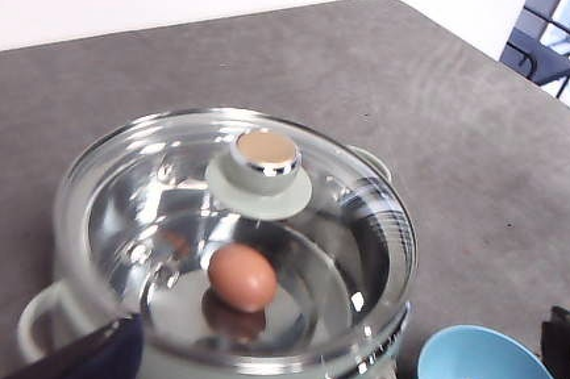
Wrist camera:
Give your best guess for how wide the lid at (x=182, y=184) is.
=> Around 0.235 metres
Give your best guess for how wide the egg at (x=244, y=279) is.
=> Around 0.060 metres
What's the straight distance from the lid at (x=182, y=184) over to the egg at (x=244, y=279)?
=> Around 0.088 metres
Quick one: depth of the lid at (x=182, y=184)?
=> Around 0.446 metres
